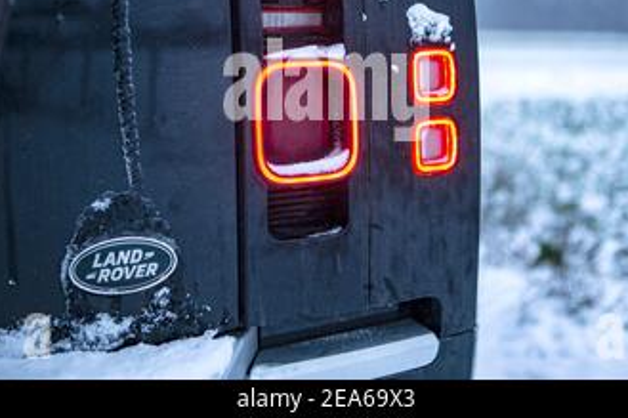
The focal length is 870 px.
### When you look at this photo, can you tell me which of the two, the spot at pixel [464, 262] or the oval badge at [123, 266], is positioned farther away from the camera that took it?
The spot at pixel [464, 262].

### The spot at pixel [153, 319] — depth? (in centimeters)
~73 cm.

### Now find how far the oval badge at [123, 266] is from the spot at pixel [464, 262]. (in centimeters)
~33 cm.

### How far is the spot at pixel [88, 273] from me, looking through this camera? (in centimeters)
~71 cm.

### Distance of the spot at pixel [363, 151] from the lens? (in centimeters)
~78 cm.

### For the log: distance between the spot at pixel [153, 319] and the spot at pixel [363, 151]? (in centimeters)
~23 cm.

